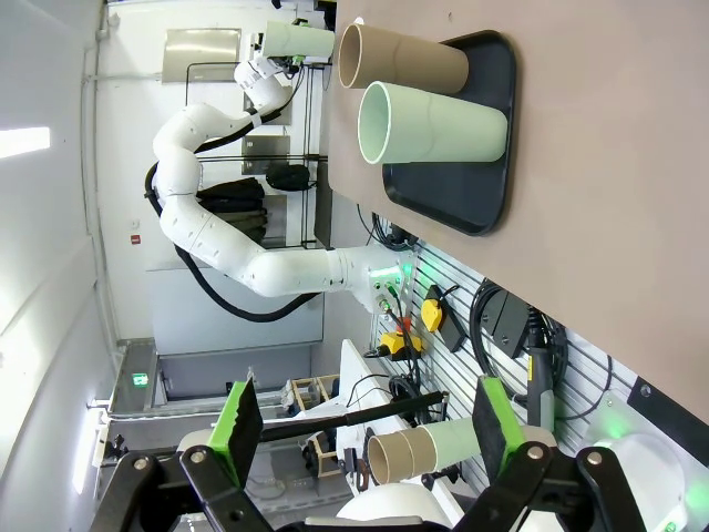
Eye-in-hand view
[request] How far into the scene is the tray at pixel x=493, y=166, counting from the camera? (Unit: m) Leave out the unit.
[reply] 0.455
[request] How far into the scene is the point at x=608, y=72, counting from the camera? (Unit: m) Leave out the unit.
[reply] 0.279
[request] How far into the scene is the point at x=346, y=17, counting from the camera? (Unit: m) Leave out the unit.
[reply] 0.881
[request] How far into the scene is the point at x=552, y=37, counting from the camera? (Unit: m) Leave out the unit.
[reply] 0.331
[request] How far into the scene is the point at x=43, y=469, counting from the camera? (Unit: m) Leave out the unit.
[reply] 1.921
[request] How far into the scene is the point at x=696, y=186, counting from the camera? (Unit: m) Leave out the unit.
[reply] 0.221
